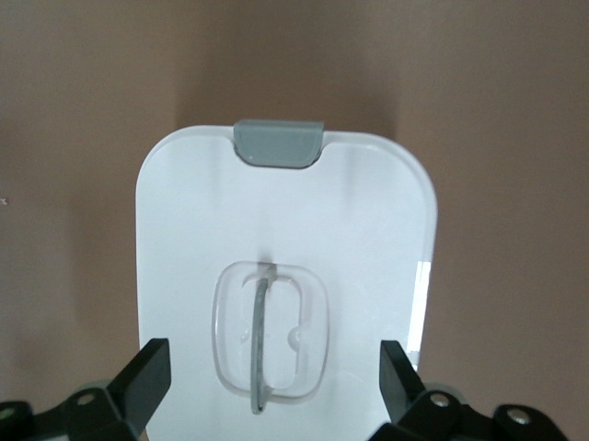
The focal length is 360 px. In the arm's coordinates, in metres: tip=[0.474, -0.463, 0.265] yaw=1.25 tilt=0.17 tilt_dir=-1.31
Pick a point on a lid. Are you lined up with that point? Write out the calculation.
Lid: pixel (282, 262)
Where the gripper would land: (305, 276)
Offset right in the picture ≈ -0.017 m
Offset up in the picture ≈ 0.011 m
Picture right, in the arm's axes = (cos(yaw), sin(yaw)) = (cos(1.25), sin(1.25)) = (0.315, 0.949)
Picture up, in the arm's axes = (-sin(yaw), cos(yaw)) = (-0.949, 0.315)
Move = offset right × picture right + offset up × picture up = -0.017 × (0.315, 0.949) + 0.011 × (-0.949, 0.315) = (-0.016, -0.013) m
Goal = tip + move = (0.474, -0.463) + (-0.016, -0.013) = (0.458, -0.476) m
Distance to move = √((-0.016)² + (-0.013)²) = 0.021 m
Lined up (within 0.02 m)? 0.021 ≥ 0.02, so no
